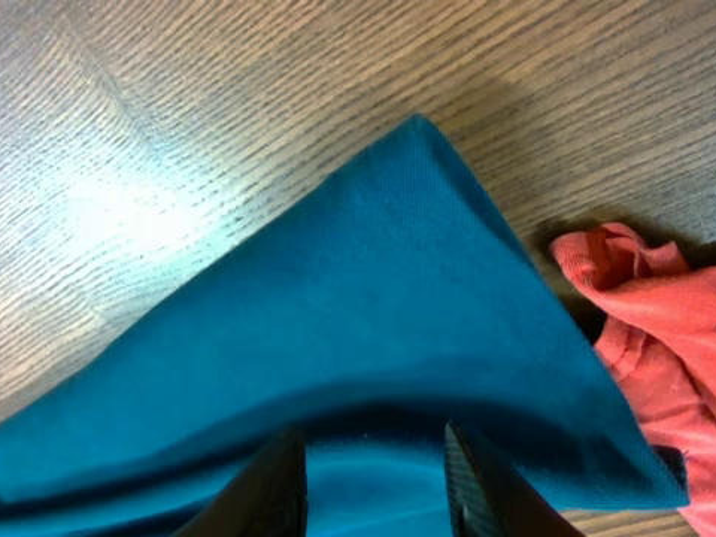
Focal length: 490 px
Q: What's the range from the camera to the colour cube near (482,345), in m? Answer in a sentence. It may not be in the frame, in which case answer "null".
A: null
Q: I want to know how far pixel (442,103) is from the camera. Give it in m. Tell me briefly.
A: 0.150m from the camera.
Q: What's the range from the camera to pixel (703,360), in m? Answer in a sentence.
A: It's about 0.135m away.
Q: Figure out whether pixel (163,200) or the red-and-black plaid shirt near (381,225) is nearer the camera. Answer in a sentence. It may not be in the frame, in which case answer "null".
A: null
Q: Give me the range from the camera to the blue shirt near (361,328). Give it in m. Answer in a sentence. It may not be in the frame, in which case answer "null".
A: The camera is 0.163m from the blue shirt near (361,328).
